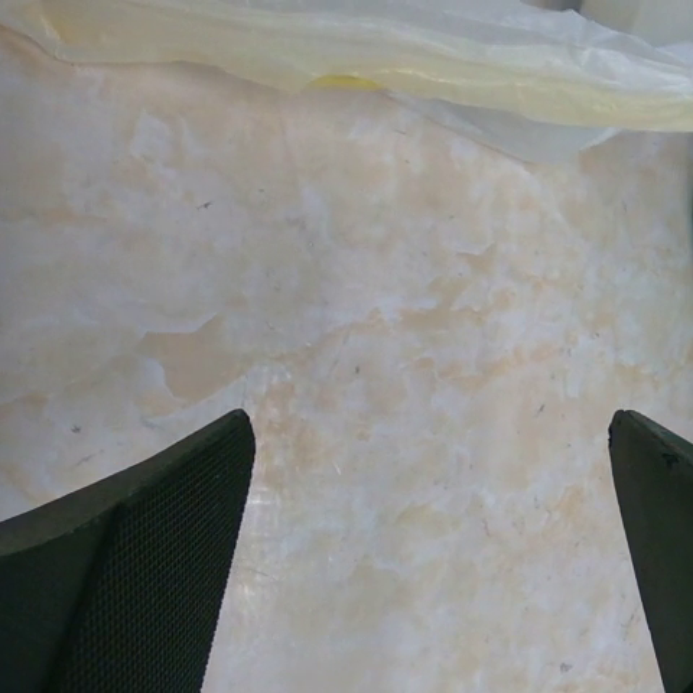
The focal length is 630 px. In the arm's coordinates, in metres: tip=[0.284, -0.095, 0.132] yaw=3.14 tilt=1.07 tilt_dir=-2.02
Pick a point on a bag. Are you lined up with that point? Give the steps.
Bag: at (513, 68)
Where the gripper would land if lowered vertically: (242, 407)
Gap right in the image ≈ 0.052 m
Gap up in the image ≈ 0.114 m
Image right, in the arm's axes = (cos(yaw), sin(yaw)) = (cos(3.14), sin(3.14)) = (-1.000, 0.002)
Image up, in the arm's axes = (-sin(yaw), cos(yaw)) = (-0.002, -1.000)
Move = gap right × image right + gap up × image up = 0.052 × (-1.000, 0.002) + 0.114 × (-0.002, -1.000) = (-0.052, -0.114) m
New position = tip + move = (0.284, -0.095) + (-0.052, -0.114) = (0.232, -0.209) m
Length of the move = √((-0.052)² + (-0.114)²) = 0.125 m
Lined up (within 0.02 m)? 0.125 ≥ 0.02, so no
